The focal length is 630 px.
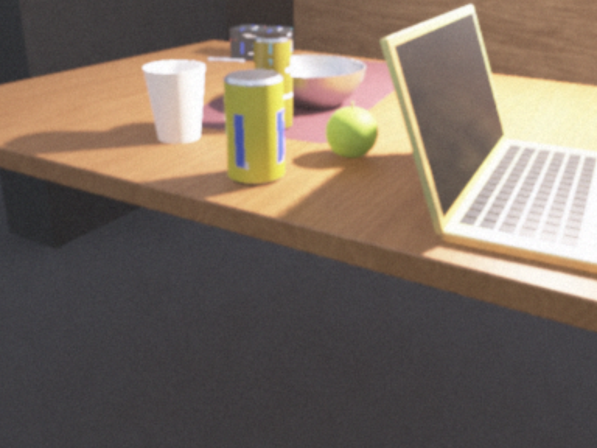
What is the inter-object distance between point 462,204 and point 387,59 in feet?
0.596

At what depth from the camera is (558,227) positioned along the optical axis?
23.06 inches

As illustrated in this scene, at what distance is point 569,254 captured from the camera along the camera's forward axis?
542 millimetres

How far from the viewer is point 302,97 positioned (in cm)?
96.2

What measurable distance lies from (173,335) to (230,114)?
3.515 feet

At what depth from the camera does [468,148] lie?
68.2cm

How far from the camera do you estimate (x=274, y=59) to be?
856 millimetres

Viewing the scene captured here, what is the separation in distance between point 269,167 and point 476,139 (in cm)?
24.1

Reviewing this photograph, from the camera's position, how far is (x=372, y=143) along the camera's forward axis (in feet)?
2.568

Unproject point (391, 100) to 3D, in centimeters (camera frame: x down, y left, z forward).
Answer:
(-21.4, -15.9, 106.0)

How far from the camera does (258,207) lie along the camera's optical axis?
0.674 meters

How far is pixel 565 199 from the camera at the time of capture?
643 mm

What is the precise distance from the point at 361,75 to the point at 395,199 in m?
0.363

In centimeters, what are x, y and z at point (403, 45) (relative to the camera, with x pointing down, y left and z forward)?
(-16.6, -9.7, 56.4)

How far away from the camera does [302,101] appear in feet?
3.192

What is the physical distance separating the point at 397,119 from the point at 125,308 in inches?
42.85

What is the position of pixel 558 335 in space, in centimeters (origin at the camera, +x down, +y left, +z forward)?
(28.0, -66.5, 159.9)
